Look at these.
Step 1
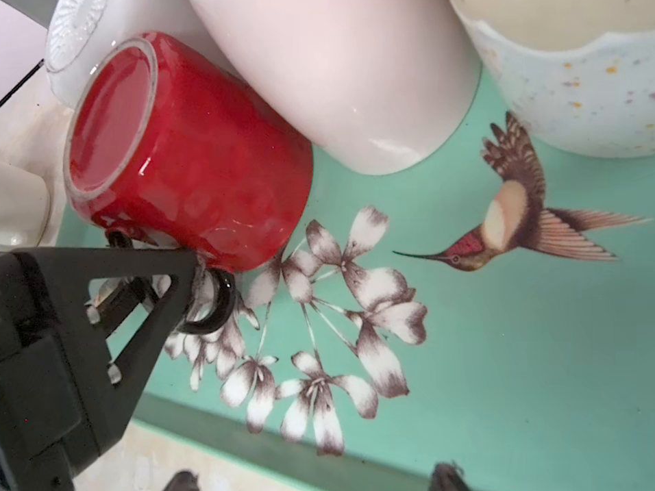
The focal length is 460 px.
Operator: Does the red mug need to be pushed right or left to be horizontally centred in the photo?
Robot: Right.
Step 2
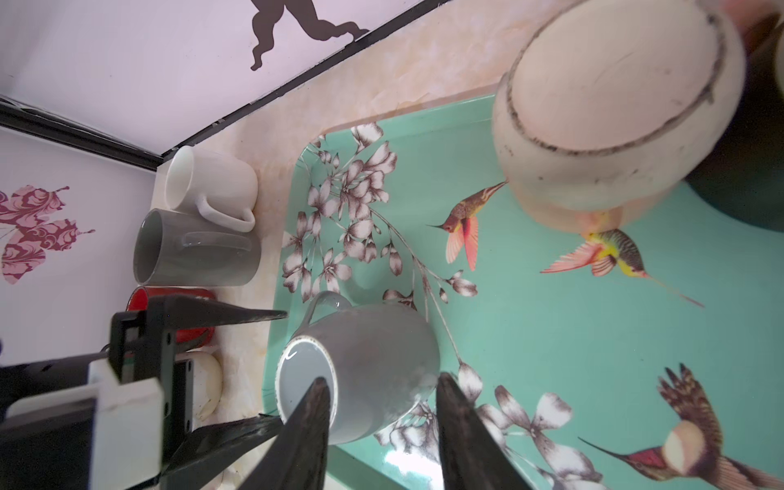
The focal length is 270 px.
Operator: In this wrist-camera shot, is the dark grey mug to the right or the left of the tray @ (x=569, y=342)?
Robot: Left.
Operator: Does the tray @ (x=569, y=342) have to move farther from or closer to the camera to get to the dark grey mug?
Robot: Farther.
